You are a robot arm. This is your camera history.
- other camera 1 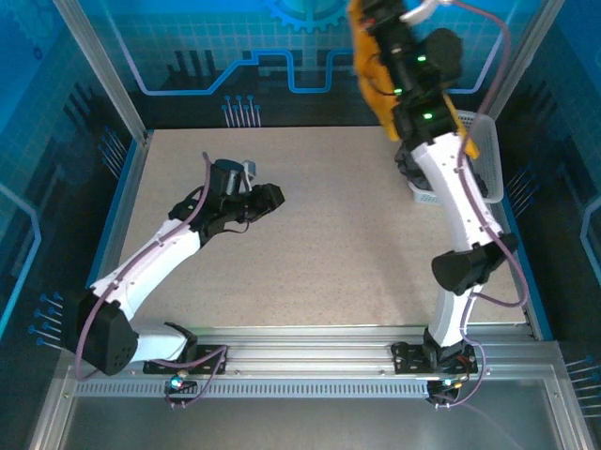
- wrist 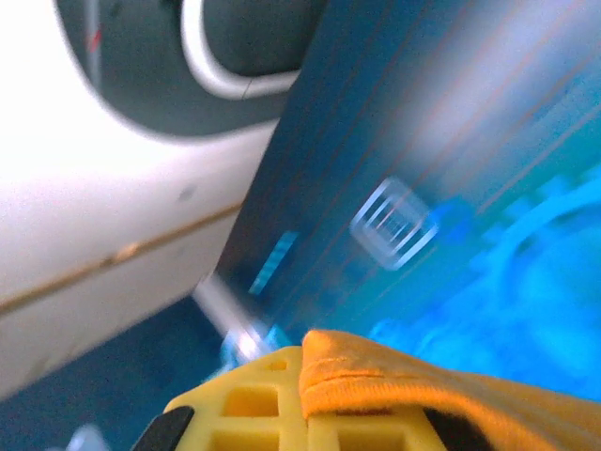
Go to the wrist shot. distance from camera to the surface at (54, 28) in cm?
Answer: Estimated at 120.8cm.
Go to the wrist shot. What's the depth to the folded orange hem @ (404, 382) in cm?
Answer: That's 6.4cm.
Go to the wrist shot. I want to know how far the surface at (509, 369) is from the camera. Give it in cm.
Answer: About 43.4cm.
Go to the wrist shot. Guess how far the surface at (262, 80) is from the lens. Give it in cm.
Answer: 209.0cm or so.
